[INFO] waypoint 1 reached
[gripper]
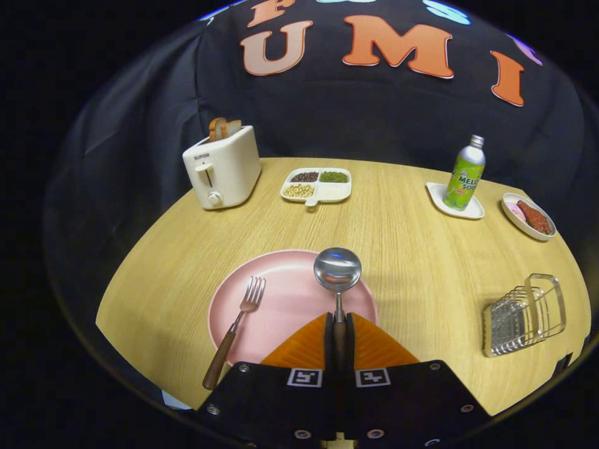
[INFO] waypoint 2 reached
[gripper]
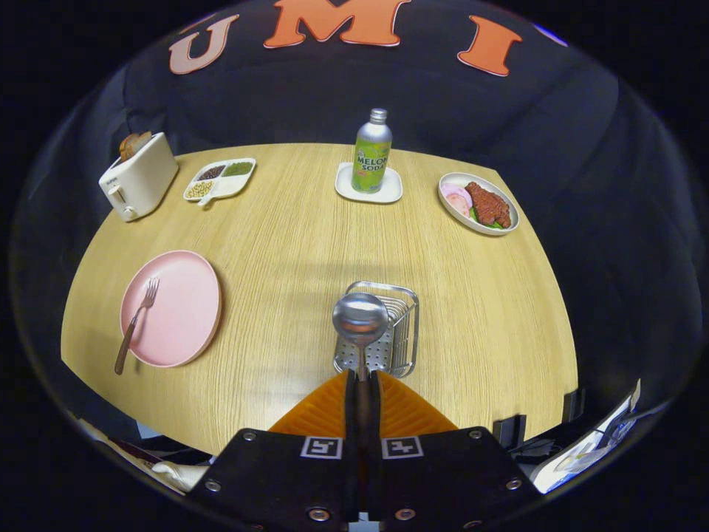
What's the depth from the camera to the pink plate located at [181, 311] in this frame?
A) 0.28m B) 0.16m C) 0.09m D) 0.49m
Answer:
A
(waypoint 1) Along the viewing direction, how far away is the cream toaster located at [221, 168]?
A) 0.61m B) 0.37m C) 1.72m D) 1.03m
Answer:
B
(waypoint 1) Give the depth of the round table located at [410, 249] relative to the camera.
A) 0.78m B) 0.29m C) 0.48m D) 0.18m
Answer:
B
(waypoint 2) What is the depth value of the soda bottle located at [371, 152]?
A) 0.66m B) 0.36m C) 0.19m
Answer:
B
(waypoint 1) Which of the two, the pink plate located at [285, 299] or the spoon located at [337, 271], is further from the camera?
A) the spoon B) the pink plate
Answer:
B
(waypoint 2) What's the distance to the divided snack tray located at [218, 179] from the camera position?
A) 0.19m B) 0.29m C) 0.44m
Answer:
C
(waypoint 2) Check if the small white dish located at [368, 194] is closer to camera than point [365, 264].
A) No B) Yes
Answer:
A
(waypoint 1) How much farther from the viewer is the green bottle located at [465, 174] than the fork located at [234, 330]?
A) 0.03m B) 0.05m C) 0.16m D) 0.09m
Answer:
D
